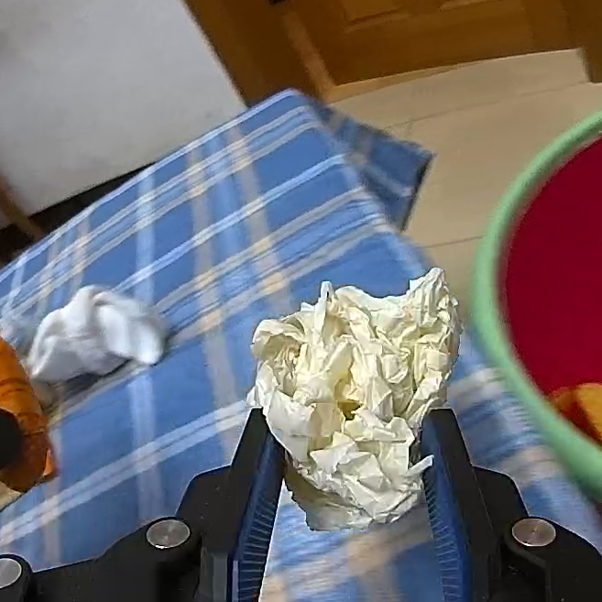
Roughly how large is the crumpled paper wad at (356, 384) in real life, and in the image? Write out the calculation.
True span ≈ 5.2 cm
Edges: (345, 284), (373, 525)
Span in pixels = sqrt((373 - 345)^2 + (525 - 284)^2) = 243 px
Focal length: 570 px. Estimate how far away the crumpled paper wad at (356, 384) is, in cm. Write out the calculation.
Depth = focal length * true span / span in pixels = 570 * 5.2 / 243 = 12.2 cm
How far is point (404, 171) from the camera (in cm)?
55.2
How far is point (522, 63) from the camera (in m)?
1.440
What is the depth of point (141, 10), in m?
1.275
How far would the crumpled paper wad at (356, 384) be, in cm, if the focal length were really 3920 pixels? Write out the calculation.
Depth = focal length * true span / span in pixels = 3920 * 5.2 / 243 = 83.9 cm
